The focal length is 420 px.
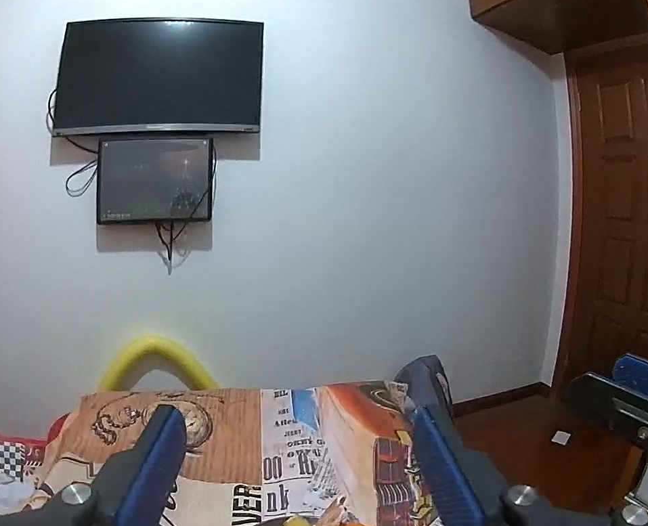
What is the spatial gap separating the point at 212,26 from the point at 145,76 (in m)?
0.301

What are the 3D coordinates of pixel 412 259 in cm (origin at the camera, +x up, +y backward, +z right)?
(1.8, -174.7, 37.3)

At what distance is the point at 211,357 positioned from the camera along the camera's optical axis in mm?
1473

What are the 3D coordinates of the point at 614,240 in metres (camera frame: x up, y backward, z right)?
(0.153, -1.769, 1.497)

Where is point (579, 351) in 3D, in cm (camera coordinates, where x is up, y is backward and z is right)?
(-45.1, -196.8, 142.8)

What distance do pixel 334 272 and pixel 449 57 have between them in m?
1.152

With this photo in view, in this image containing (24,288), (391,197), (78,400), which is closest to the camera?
(24,288)

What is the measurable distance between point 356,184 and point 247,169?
431mm

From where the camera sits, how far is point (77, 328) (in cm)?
127.5

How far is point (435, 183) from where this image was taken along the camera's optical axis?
1.754 m

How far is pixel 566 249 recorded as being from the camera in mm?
2052

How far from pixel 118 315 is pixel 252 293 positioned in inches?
19.49

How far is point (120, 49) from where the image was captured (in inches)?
45.92

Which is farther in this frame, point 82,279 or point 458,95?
point 458,95

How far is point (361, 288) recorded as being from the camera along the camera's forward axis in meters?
1.671

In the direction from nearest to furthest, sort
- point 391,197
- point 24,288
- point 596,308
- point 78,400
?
1. point 24,288
2. point 78,400
3. point 391,197
4. point 596,308

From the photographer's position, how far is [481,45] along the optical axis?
5.881 feet

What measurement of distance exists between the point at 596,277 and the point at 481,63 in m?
1.241

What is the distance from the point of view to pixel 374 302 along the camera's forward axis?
1.703m

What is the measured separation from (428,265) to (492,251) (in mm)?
397

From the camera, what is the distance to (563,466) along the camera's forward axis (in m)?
1.462

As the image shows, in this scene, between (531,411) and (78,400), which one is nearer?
(78,400)

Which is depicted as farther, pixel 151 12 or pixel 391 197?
pixel 391 197
